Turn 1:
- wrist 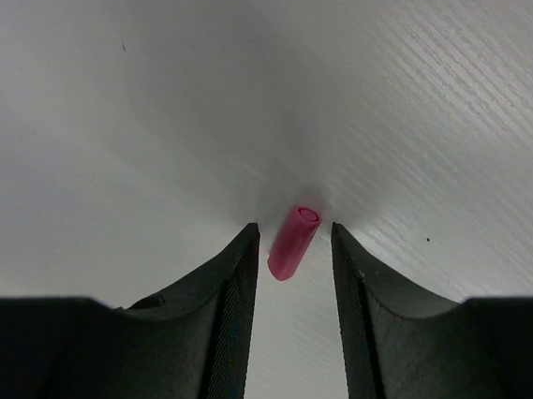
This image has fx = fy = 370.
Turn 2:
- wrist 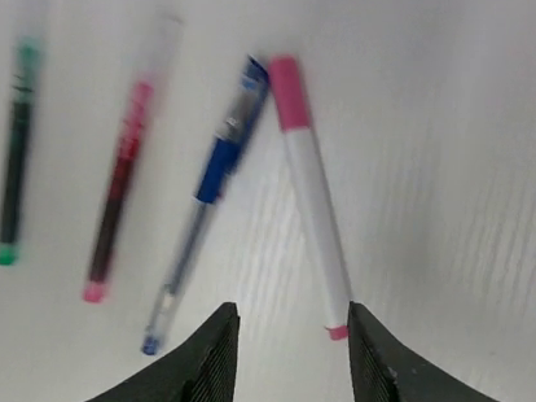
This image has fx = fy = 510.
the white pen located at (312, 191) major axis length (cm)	12.0
